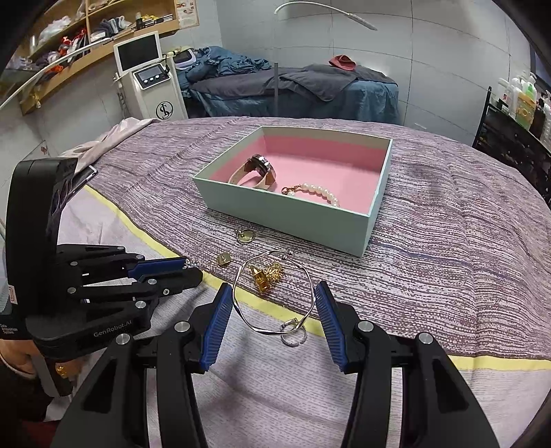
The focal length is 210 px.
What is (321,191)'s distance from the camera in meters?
0.23

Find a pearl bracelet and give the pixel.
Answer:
[319, 191]

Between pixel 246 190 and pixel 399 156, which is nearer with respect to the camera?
pixel 246 190

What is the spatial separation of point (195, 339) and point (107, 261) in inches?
4.78

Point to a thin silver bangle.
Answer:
(274,293)

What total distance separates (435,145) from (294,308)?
0.36 metres

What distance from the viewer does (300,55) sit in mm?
1247

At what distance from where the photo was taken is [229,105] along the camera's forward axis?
1165 mm

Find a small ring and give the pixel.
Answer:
(293, 336)

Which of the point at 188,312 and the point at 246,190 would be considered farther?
the point at 246,190

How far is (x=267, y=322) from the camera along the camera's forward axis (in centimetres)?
14.7

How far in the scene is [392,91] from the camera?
74.2 centimetres

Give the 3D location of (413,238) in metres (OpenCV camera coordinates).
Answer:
(0.132, 0.007, 0.171)

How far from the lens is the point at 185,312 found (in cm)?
16.1

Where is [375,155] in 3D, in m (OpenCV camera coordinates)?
(0.127, -0.097, 0.233)

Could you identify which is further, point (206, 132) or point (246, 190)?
point (206, 132)

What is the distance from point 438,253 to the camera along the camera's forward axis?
152 millimetres

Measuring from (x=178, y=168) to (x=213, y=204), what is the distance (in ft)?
0.53

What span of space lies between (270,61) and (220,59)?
47.4cm

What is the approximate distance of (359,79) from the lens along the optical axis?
65.3 centimetres
